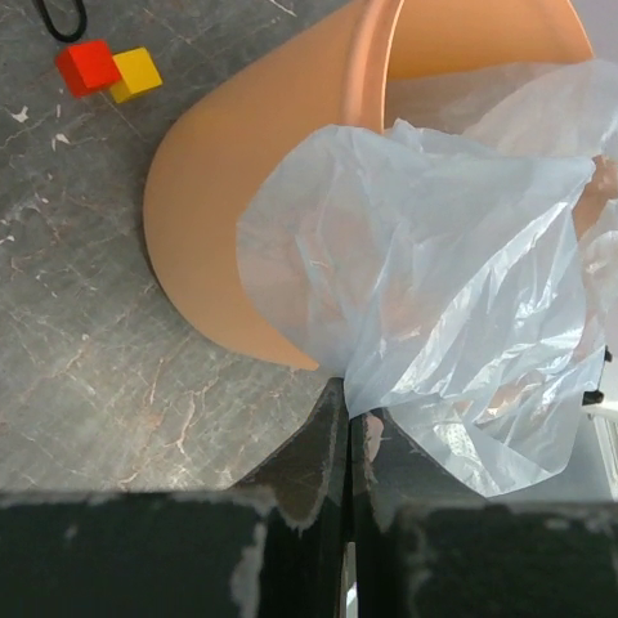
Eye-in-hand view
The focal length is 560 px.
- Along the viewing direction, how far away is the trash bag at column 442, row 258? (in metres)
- 0.153 m
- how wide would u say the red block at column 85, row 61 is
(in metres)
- 0.032 m
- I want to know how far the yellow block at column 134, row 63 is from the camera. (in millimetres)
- 362 mm
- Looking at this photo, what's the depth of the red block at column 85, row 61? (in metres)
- 0.341 m
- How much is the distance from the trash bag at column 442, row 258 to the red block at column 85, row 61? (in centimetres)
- 30.3 cm
